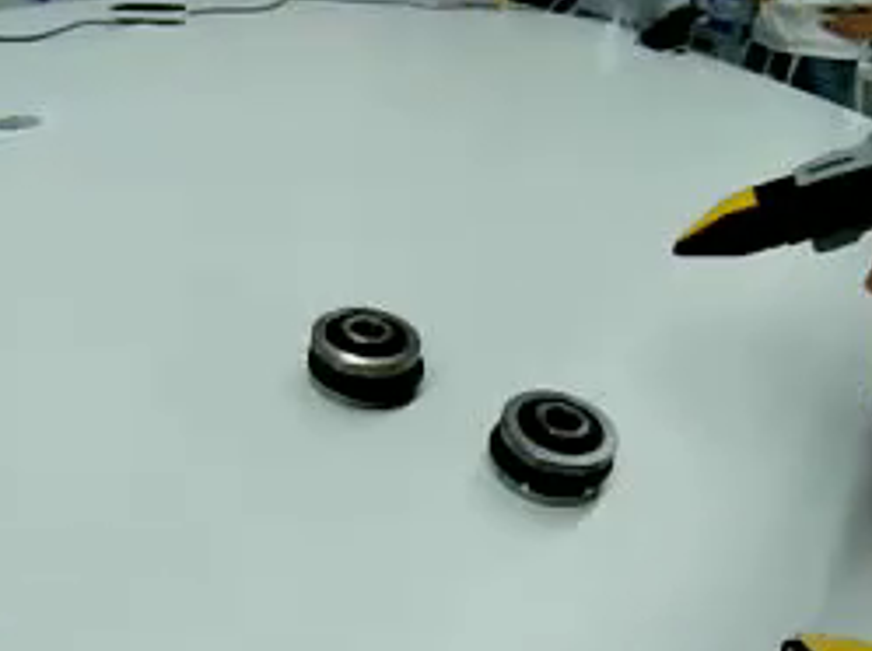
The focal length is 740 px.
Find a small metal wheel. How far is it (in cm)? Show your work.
Location: (365, 351)
Edges: (309, 358), (421, 358)
Apparent size = 421 − 309 = 112 px
Physical size ≈ 4.1 cm
Depth = focal length × physical size ÷ apparent size = 740 × 4.1 ÷ 112 = 27.1 cm
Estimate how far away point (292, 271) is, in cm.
35.1
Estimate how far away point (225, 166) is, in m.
0.462
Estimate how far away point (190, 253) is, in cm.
35.4
